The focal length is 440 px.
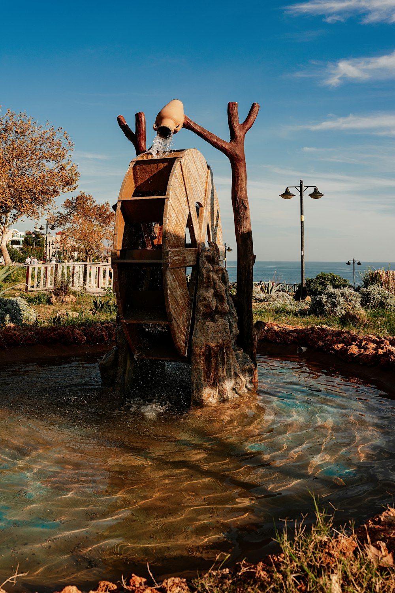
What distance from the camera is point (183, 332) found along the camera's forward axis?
5.45 metres

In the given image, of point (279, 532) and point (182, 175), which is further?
point (182, 175)

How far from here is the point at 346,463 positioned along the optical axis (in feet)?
12.5

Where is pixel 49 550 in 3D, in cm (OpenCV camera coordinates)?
(-85, 146, 255)

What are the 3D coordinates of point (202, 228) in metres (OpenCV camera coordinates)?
(0.07, -1.03, 6.73)

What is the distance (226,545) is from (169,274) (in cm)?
300

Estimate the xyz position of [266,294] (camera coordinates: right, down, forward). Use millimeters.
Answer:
(2516, -80, 16297)

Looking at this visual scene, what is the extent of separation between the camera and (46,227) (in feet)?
85.3

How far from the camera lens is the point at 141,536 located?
2697 millimetres

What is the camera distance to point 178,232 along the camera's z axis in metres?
5.39

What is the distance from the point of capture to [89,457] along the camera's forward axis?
154 inches

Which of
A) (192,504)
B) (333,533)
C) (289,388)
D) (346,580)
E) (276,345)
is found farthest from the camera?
(276,345)

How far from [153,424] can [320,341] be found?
453 centimetres

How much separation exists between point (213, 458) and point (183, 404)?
5.69 feet

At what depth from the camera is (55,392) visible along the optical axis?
590 cm

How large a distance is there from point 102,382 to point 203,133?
149 inches

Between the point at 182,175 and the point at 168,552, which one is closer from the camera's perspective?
the point at 168,552

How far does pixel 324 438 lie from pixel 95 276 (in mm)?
15283

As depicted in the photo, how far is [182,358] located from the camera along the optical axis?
5.59 m

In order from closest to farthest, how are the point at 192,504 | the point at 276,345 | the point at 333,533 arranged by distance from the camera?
the point at 333,533 < the point at 192,504 < the point at 276,345

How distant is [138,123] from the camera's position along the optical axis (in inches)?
277

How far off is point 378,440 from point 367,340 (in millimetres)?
3728

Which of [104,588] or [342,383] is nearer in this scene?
[104,588]
